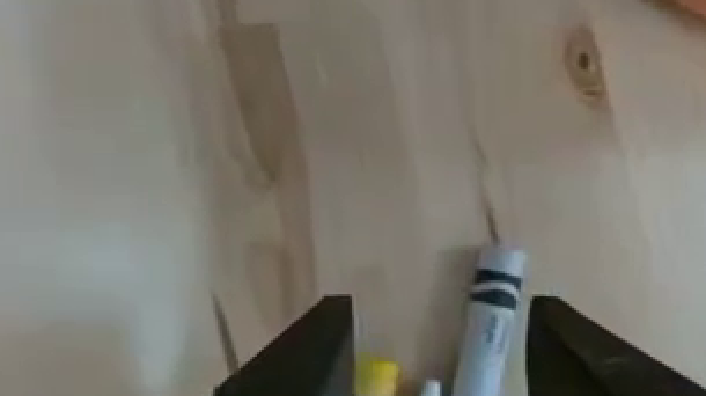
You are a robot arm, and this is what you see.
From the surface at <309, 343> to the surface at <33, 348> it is 72 millimetres.
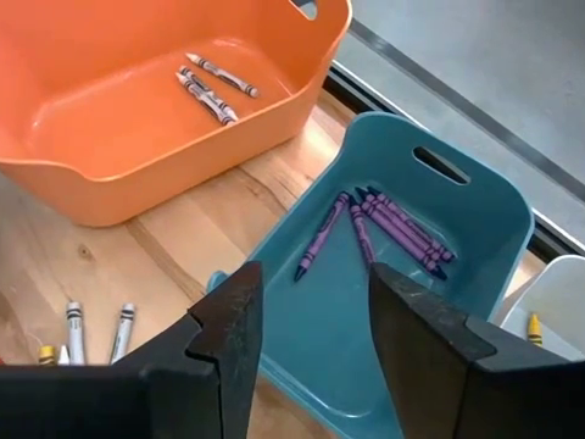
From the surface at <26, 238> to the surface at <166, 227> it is 109 millimetres.
